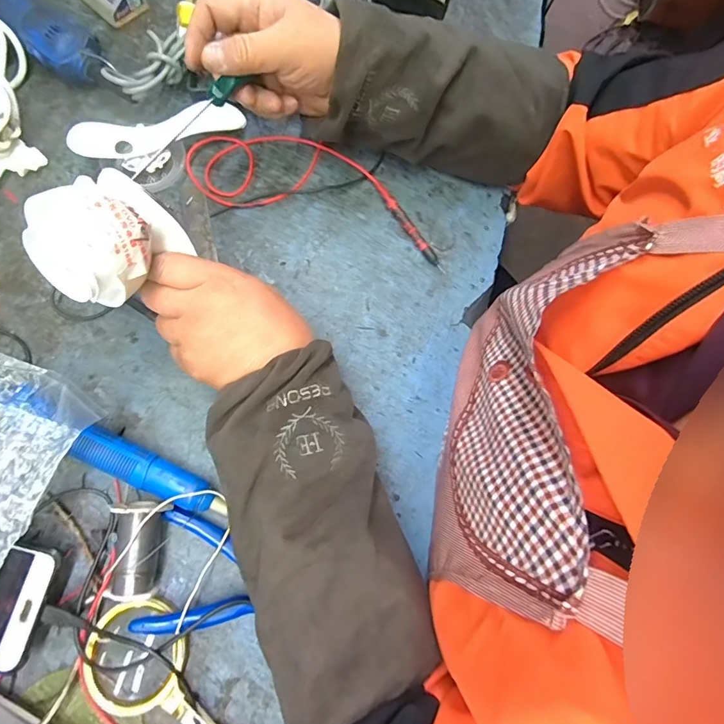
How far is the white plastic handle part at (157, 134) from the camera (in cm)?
41.7
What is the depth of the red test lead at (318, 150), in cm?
42.3
